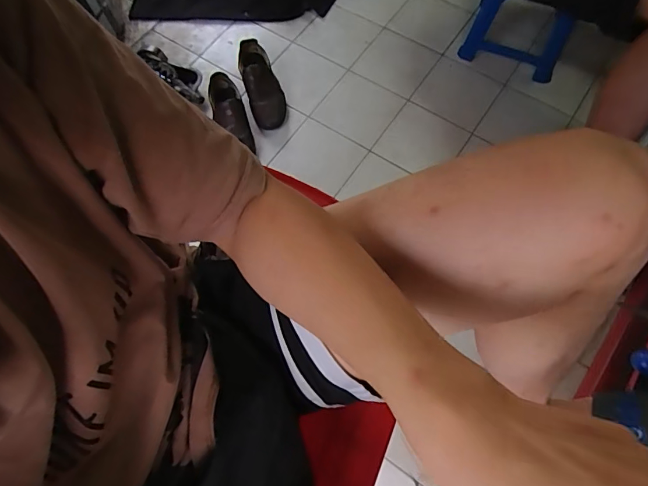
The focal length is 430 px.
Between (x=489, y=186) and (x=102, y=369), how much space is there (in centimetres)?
28.0

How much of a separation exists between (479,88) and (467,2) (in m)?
0.355

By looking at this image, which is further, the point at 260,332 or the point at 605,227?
the point at 260,332

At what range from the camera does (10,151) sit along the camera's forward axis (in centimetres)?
20.7

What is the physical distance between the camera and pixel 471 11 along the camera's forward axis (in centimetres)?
133.6

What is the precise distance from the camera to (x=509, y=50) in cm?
120.8

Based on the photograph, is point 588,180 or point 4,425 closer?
point 4,425

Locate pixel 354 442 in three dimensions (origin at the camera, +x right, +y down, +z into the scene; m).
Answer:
(0.037, 0.245, 0.525)

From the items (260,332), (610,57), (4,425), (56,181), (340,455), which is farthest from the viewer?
(610,57)

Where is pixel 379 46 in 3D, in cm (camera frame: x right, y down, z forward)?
(16.6, -59.1, 128.2)

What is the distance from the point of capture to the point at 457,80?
121.4cm

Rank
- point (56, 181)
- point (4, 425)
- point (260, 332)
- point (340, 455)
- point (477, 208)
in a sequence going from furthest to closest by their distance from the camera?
point (340, 455) > point (260, 332) > point (477, 208) > point (56, 181) > point (4, 425)

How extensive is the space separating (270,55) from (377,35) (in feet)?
1.083

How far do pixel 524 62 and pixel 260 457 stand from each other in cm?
126.9

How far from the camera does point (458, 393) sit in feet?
0.627

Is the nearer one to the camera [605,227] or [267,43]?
[605,227]

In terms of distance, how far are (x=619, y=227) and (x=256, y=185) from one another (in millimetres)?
233

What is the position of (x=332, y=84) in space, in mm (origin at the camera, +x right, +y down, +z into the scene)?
(24, -458, 1235)

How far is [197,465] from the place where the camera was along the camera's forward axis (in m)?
0.343

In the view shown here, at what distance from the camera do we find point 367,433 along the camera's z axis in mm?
523

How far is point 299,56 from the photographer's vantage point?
1.278 m

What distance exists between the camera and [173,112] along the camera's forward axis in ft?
0.914

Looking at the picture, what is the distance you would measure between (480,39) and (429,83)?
8.49 inches
